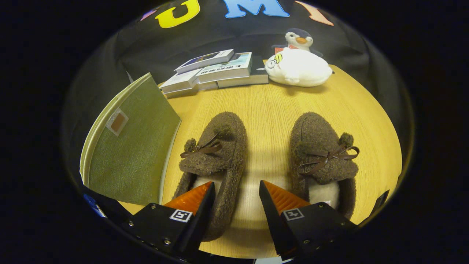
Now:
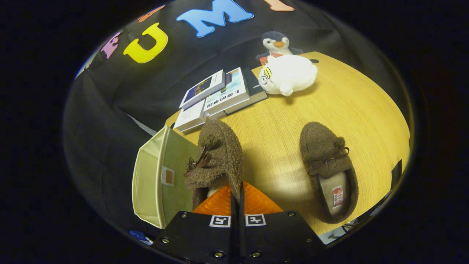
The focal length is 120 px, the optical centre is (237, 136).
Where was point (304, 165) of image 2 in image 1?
[289, 161]
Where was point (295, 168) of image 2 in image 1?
[276, 163]
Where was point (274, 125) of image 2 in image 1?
[265, 109]
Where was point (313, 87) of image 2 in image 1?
[321, 89]
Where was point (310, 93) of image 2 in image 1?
[316, 93]
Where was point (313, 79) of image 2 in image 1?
[324, 79]
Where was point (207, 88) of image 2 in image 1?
[210, 58]
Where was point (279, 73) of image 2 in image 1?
[290, 62]
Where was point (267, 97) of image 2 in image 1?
[268, 83]
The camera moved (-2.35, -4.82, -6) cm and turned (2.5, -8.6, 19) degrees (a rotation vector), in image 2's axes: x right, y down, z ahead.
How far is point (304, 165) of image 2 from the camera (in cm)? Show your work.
Match in image 1: (289, 161)
Lens distortion: too large to triangulate
Depth by eye ≈ 22.4 cm
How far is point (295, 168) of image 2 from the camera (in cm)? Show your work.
Match in image 1: (276, 163)
Lens distortion: too large to triangulate
Depth by eye ≈ 23.1 cm
